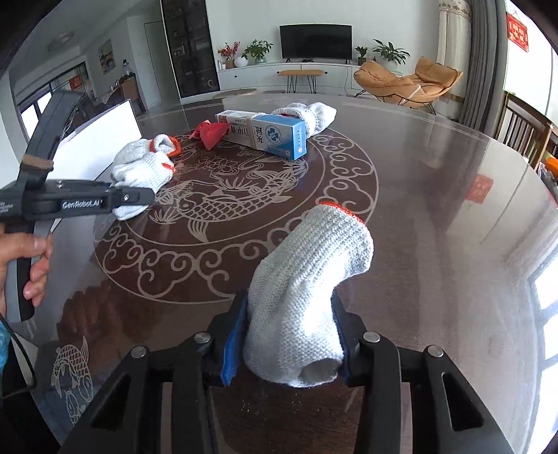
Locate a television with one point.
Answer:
(315, 41)

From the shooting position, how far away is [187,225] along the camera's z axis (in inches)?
7.07

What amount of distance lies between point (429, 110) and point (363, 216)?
2.089 meters

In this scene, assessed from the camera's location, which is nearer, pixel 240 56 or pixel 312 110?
pixel 312 110

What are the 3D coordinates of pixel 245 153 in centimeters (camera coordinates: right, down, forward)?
(-4.1, -9.0, 25.6)

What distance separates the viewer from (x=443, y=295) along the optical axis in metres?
0.111

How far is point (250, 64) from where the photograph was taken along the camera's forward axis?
2327mm

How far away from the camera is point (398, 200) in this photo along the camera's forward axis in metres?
0.176

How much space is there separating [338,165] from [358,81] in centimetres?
166.7

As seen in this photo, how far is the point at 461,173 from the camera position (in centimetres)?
20.5

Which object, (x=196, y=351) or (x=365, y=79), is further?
(x=365, y=79)

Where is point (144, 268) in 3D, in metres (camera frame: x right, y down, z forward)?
(-0.111, 0.033, 0.153)

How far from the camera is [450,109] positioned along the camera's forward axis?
1603 mm

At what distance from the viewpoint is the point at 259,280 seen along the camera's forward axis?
0.106m

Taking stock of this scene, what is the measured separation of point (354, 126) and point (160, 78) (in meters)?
4.677

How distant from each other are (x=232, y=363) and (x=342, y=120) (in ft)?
1.146

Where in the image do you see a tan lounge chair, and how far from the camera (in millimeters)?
(406, 84), 1084 millimeters

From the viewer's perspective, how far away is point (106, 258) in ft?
0.540

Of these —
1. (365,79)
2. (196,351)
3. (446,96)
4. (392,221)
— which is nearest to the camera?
(196,351)
